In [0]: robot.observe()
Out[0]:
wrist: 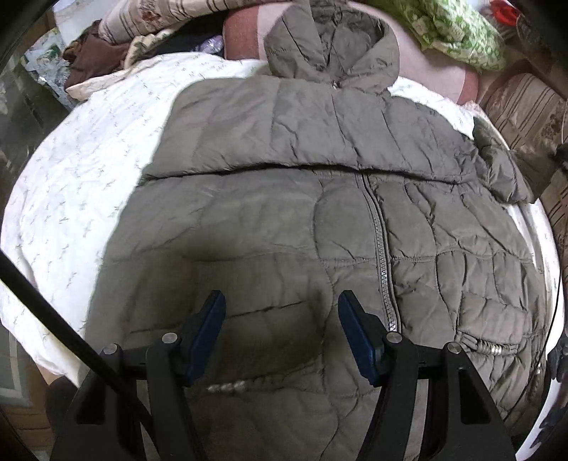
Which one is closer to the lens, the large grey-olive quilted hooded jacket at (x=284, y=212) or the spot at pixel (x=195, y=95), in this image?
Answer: the large grey-olive quilted hooded jacket at (x=284, y=212)
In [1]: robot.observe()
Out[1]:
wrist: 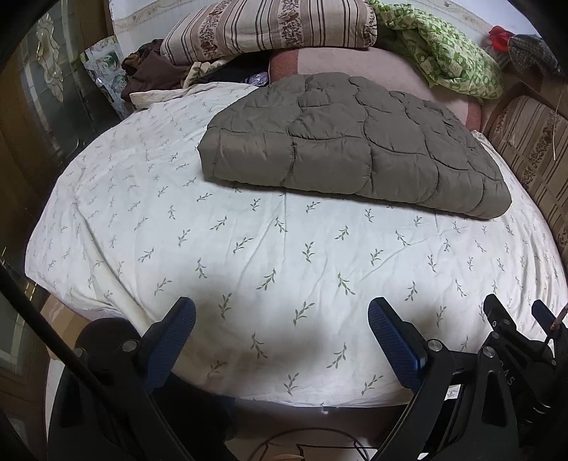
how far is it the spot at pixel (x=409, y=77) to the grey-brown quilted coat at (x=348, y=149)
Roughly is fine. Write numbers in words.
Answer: fifty-eight centimetres
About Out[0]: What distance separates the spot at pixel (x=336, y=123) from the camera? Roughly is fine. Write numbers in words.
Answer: twenty-one centimetres
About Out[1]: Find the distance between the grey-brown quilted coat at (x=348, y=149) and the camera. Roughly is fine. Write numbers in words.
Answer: twenty-four centimetres
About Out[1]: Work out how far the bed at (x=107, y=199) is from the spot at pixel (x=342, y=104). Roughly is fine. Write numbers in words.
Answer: forty-three centimetres
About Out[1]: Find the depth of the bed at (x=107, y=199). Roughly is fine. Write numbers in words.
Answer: thirty centimetres
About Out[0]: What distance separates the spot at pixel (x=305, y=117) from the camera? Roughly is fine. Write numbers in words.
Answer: twenty-one centimetres
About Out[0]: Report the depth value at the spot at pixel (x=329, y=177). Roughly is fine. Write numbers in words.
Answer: twenty centimetres
